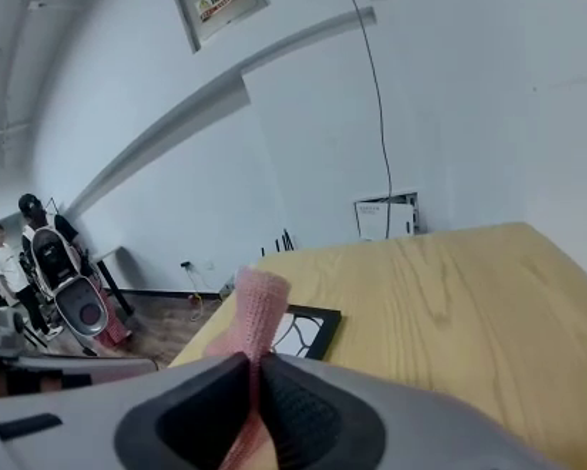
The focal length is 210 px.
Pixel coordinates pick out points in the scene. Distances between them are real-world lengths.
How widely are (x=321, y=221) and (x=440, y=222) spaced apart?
21.90 inches

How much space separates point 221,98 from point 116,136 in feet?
3.13

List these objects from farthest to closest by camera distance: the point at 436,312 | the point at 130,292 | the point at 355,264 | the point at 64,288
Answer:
the point at 130,292 → the point at 64,288 → the point at 355,264 → the point at 436,312

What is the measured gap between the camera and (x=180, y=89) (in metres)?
0.97

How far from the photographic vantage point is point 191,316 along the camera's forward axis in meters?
1.58

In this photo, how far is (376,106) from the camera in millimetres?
811

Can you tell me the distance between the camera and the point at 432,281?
29.3cm

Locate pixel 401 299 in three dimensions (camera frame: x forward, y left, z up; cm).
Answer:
(28.1, -15.0, -8.6)

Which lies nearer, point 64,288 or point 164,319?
point 64,288

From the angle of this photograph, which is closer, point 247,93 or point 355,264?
point 355,264

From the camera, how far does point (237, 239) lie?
4.585ft

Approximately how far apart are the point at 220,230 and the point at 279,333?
1256 millimetres

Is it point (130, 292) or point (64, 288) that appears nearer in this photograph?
point (64, 288)

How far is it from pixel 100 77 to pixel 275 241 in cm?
187.8

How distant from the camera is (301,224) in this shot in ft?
3.75

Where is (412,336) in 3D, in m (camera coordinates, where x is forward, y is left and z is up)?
(0.220, -0.139, -0.112)

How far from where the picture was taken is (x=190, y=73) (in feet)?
3.01

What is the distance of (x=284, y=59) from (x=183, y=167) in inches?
36.36

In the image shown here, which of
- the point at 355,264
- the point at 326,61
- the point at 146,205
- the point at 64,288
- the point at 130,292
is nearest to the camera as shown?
the point at 355,264

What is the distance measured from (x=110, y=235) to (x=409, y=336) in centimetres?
283.2

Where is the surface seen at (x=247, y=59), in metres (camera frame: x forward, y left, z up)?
(0.829, 0.180, 0.818)

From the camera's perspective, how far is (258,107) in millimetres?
955

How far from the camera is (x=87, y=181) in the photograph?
5.100 ft
